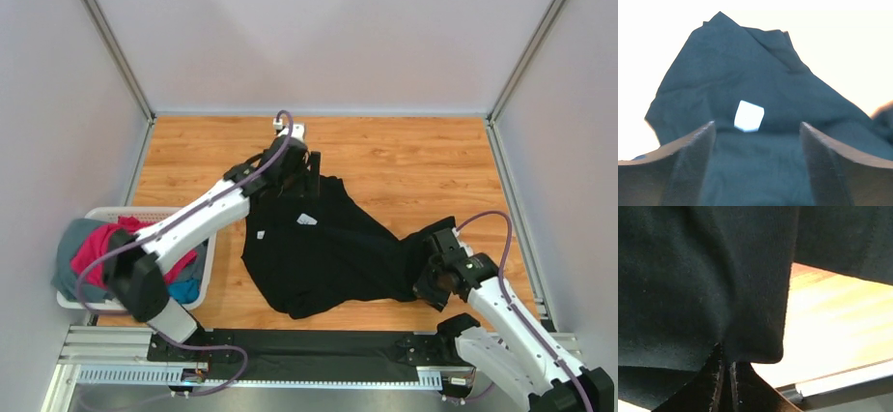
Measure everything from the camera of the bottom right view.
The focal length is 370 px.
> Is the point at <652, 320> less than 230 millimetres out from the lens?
yep
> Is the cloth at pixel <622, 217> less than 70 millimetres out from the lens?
nope
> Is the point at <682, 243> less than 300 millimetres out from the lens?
yep
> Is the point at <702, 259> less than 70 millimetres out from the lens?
nope
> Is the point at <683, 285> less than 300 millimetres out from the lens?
yep
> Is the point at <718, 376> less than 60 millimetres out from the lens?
nope
